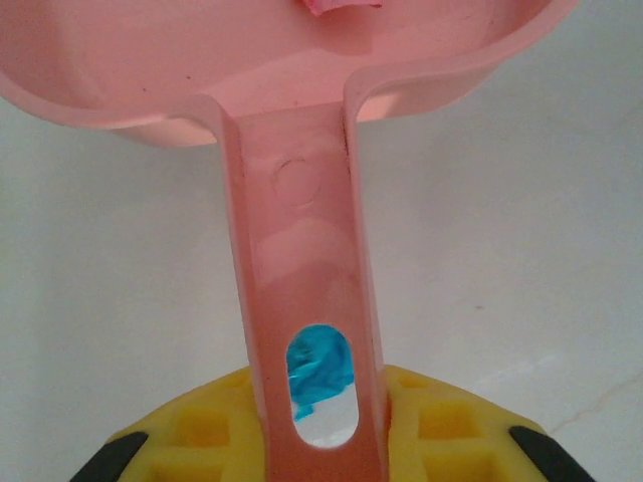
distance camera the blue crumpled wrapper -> 7.5 in
